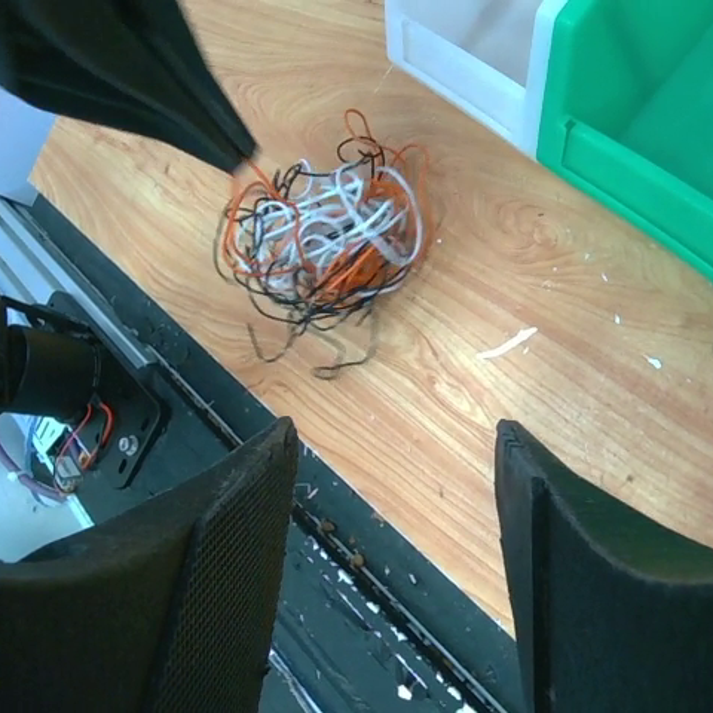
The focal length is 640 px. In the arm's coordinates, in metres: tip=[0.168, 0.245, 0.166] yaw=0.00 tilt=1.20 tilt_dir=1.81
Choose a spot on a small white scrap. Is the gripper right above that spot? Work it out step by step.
Small white scrap: pixel (523, 334)
Going straight down, the gripper lands at: (597, 477)
Gap right in the image ≈ -0.032 m
Gap up in the image ≈ 0.069 m
Image right, in the arm's axes = (cos(yaw), sin(yaw)) = (cos(0.00), sin(0.00)) = (1.000, 0.000)
Image up, in the arm's axes = (-sin(yaw), cos(yaw)) = (0.000, 1.000)
Move = gap right * image right + gap up * image up = -0.032 * (1.000, 0.000) + 0.069 * (0.000, 1.000) = (-0.032, 0.069) m
Target = tip + move = (0.168, 0.245) + (-0.032, 0.069) = (0.136, 0.314) m
Length of the move = sqrt((-0.032)^2 + 0.069^2) = 0.076 m
Lined up (within 0.02 m)? 0.076 >= 0.02, so no
